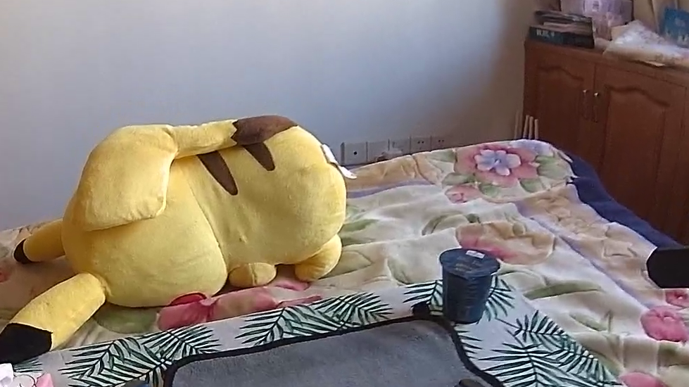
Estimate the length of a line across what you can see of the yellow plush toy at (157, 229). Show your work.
Actual size ~ 23.0 cm
Edges: (130, 126), (177, 300)
Size in the image = sqrt((177 - 130)**2 + (300 - 126)**2) = 180 px
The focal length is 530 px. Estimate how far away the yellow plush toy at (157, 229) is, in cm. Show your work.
Depth = focal length * actual size / size in the image = 530 * 23.0 / 180 = 67.7 cm
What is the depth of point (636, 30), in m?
1.311
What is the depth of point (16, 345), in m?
0.514
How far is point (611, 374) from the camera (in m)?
0.466
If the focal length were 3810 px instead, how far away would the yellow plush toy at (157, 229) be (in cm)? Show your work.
Depth = focal length * actual size / size in the image = 3810 * 23.0 / 180 = 486.8 cm
